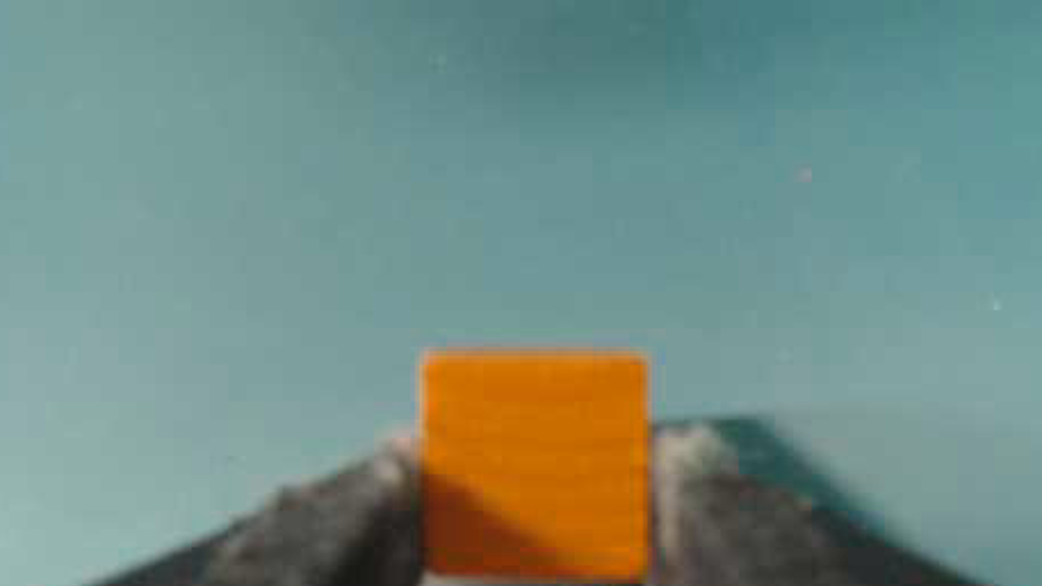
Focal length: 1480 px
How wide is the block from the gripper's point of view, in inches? 1 inch
